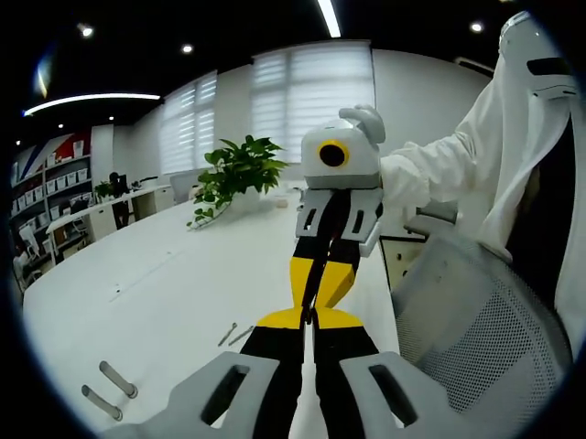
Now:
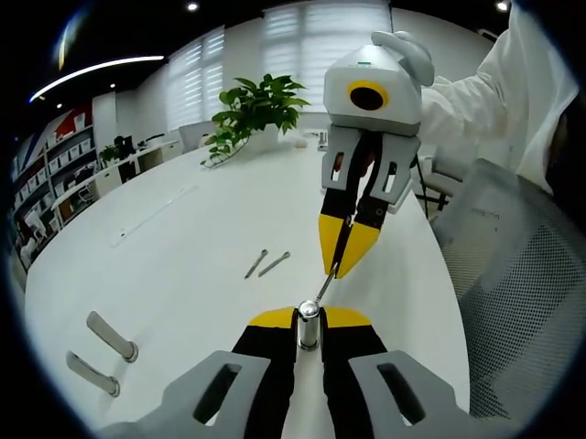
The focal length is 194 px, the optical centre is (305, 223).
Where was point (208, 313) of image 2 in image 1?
[190, 369]
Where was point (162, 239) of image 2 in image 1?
[153, 302]
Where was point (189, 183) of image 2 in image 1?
[176, 245]
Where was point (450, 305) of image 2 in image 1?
hidden
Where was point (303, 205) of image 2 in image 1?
[272, 278]
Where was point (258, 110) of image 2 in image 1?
[239, 174]
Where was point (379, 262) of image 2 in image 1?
hidden
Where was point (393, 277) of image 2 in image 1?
hidden
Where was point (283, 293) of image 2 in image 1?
hidden
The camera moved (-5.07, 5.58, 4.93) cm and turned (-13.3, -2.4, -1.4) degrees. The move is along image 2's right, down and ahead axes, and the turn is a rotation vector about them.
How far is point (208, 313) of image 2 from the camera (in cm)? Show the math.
Match in image 1: (190, 369)
Lens distortion: too large to triangulate
Estimated depth ≈ 16.9 cm
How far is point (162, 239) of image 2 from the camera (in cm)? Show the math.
Match in image 1: (153, 302)
Lens distortion: too large to triangulate
Estimated depth ≈ 27.3 cm
